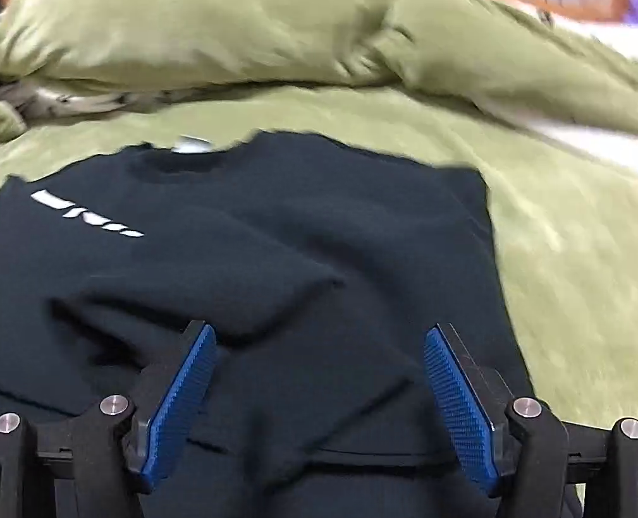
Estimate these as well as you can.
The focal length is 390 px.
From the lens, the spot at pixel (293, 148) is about 36.7 centimetres away.
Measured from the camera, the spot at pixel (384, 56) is 46.5 centimetres away.
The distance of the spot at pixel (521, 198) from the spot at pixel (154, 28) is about 49.2 centimetres.
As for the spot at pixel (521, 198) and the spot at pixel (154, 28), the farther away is the spot at pixel (154, 28).
